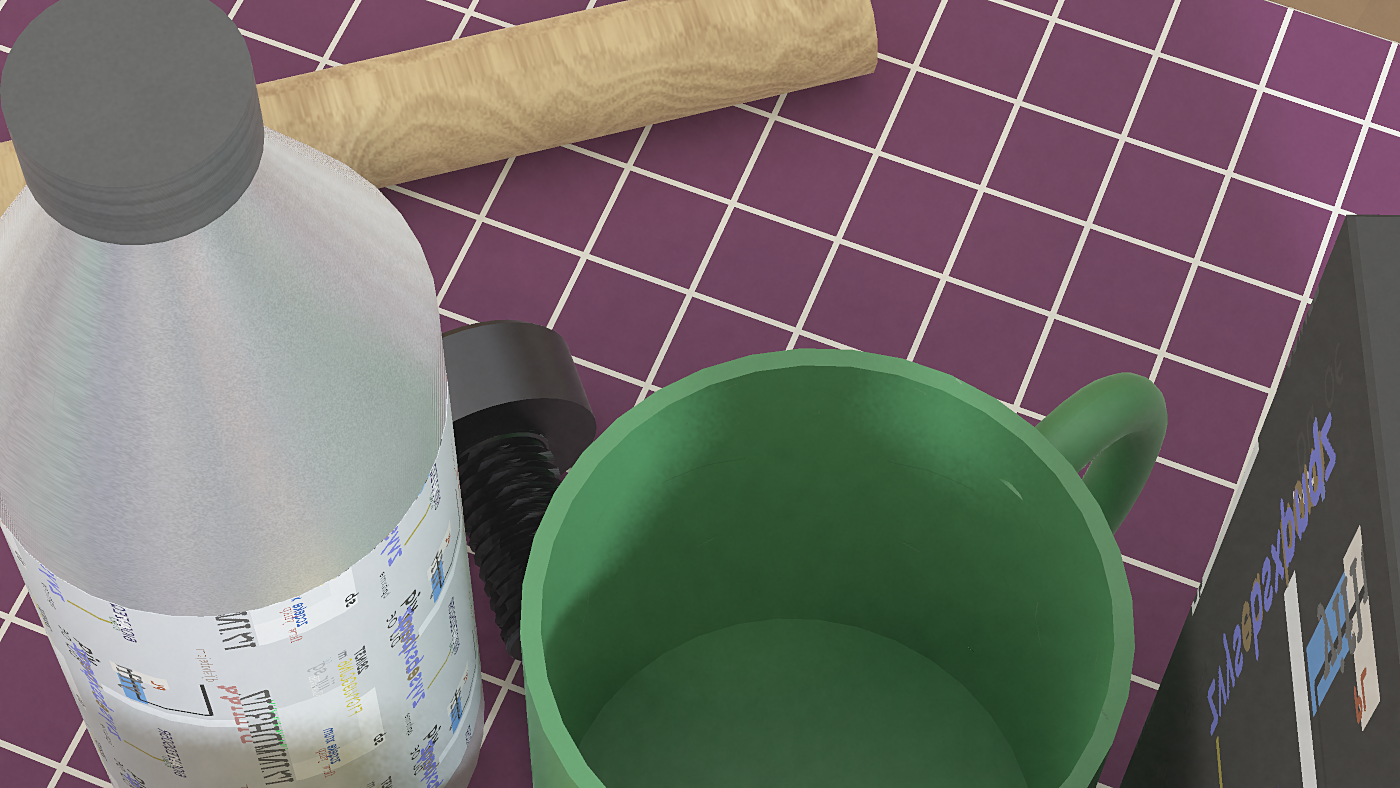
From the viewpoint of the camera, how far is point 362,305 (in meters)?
0.391

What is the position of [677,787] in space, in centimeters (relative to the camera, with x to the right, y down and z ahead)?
(-0.4, 6.9, 52.0)

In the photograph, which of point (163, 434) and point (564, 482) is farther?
point (564, 482)

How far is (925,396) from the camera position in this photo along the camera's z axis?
455mm

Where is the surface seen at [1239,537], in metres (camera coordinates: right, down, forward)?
(0.073, 0.020, 0.403)

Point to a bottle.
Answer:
(225, 424)

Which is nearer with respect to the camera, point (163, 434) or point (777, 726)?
point (163, 434)

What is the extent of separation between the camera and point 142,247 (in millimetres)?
363

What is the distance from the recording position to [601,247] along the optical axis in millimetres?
577

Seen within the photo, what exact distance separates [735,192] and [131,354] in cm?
22.7

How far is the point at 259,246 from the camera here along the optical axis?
37.3 centimetres

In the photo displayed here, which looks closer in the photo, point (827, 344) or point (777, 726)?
point (777, 726)

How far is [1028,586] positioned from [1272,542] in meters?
0.100

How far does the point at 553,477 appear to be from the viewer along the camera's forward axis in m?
0.530

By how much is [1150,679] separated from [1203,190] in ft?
0.349

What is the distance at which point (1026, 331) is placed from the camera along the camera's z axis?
0.570m

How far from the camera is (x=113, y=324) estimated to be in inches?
14.63

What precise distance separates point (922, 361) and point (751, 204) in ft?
0.157
